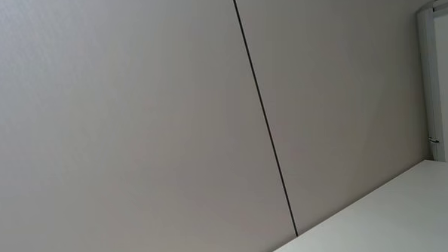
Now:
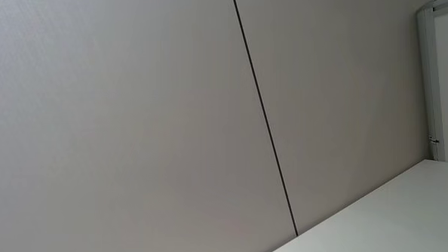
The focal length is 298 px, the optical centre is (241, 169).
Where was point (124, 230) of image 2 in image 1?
[125, 230]
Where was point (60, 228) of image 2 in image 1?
[60, 229]
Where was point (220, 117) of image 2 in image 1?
[220, 117]
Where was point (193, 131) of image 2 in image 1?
[193, 131]
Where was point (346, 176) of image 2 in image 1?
[346, 177]
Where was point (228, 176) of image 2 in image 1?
[229, 177]
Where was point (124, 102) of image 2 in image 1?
[124, 103]
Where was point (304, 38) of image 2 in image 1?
[304, 38]
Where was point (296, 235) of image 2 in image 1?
[296, 235]
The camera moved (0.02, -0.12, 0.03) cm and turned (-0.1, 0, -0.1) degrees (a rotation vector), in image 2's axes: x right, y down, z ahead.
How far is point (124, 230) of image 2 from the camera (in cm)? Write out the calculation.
Same point in image 1: (125, 230)
Lens distortion: small
Corrected for the turn = (125, 230) rotated by (0.1, 0, 0.1) degrees = (125, 229)
Disparity in x = 125 - 124 = 1 px, too small to triangulate
Depth by eye ≈ 45.4 cm
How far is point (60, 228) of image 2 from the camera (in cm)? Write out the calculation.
Same point in image 1: (60, 229)
Lens distortion: small
Corrected for the turn = (60, 229) rotated by (0.1, 0, 0.1) degrees = (60, 228)
Disparity in x = 60 - 60 = 0 px, too small to triangulate
Depth by eye ≈ 41.1 cm
